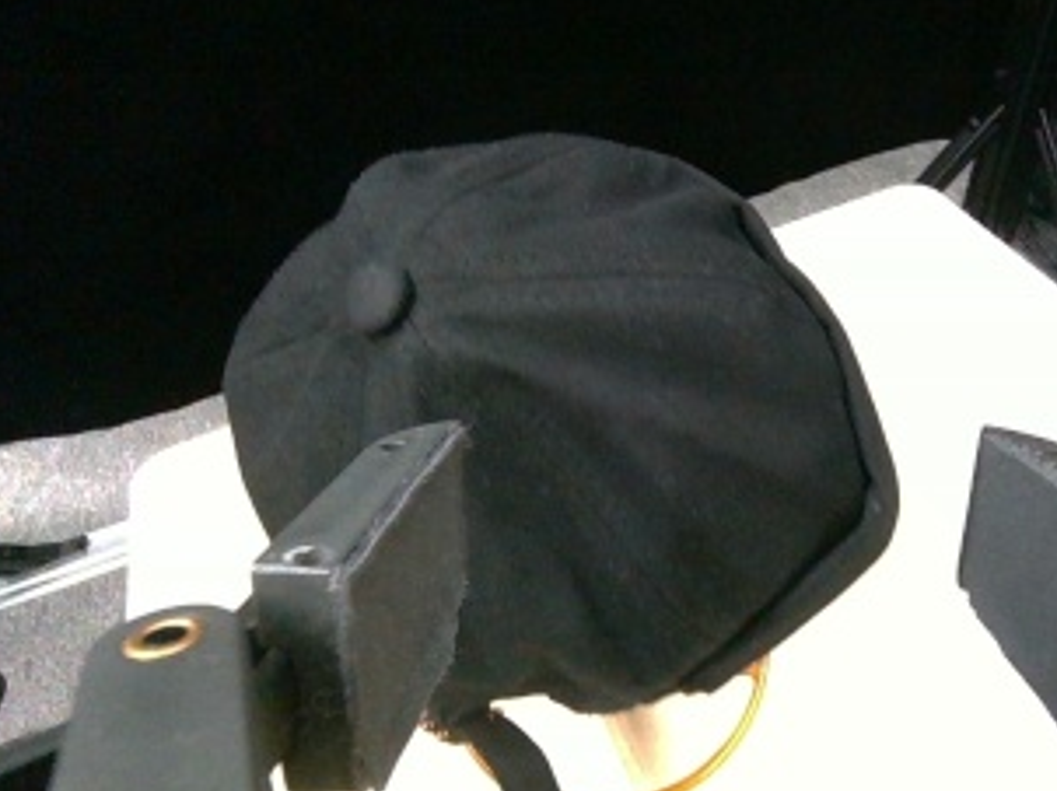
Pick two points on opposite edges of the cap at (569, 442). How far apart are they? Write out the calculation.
True span ~ 16.0 cm
Edge pixels: (357, 183), (747, 659)
Span in pixels = sqrt((747 - 357)**2 + (659 - 183)**2) = 615 px
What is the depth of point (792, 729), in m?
0.340
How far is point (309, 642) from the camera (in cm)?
6.7
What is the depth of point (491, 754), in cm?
23.8
